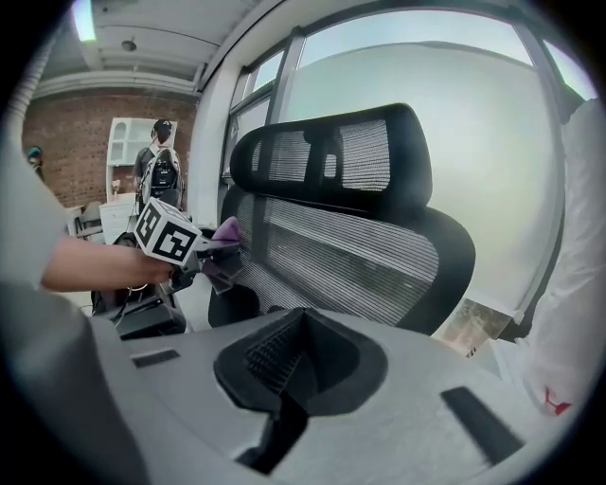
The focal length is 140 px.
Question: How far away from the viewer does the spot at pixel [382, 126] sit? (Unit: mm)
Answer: It's about 159 millimetres away.

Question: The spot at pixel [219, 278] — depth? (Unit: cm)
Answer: It's 30.6 centimetres away.

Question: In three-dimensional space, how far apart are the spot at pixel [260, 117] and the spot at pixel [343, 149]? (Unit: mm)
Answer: I'd say 1394 millimetres.

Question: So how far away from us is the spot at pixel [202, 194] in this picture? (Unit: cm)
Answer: Its depth is about 141.7 centimetres.

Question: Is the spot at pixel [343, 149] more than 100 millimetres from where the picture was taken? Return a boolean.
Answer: True

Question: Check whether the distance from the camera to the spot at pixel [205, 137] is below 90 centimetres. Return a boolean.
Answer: False

